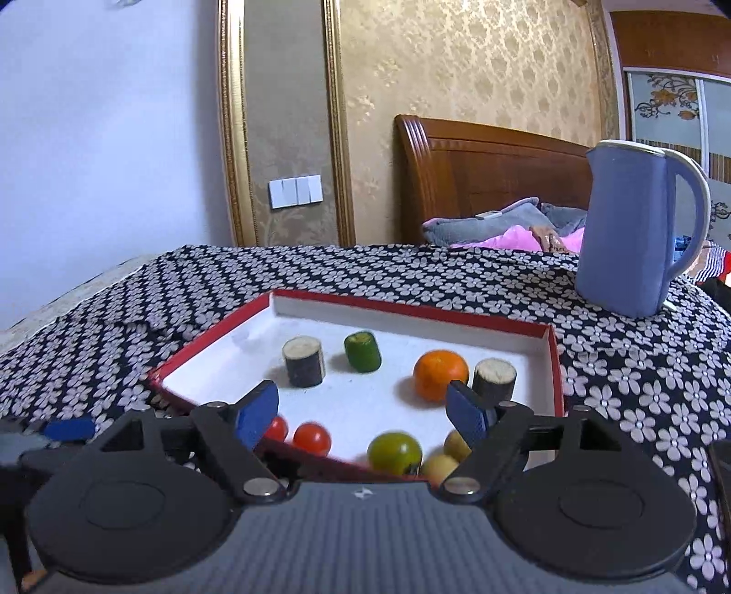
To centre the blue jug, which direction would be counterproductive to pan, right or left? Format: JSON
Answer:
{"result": "left"}
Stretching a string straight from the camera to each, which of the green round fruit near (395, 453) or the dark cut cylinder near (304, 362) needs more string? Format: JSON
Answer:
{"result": "the dark cut cylinder"}
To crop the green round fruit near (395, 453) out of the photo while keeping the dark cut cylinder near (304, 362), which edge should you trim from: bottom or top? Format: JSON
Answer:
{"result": "bottom"}
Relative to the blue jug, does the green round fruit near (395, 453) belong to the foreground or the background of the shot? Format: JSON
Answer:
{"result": "the foreground"}
